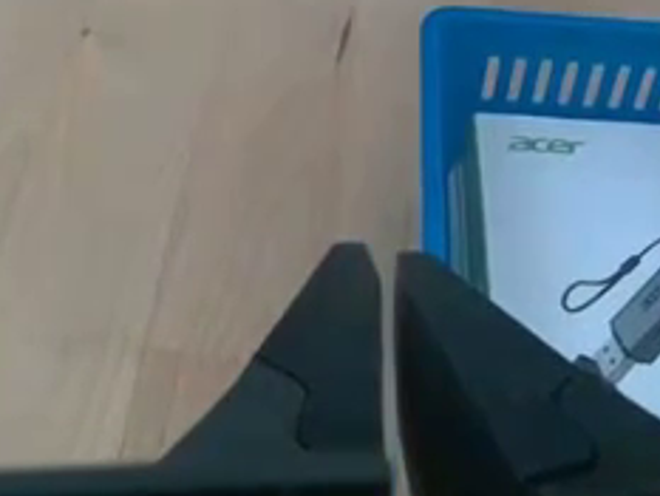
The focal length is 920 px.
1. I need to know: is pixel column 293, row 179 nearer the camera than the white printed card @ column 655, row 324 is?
no
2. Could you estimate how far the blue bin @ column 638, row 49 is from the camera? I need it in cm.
23.8
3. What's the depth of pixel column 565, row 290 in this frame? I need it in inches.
8.5
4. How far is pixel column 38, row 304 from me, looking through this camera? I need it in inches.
9.7
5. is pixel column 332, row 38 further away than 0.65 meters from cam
no
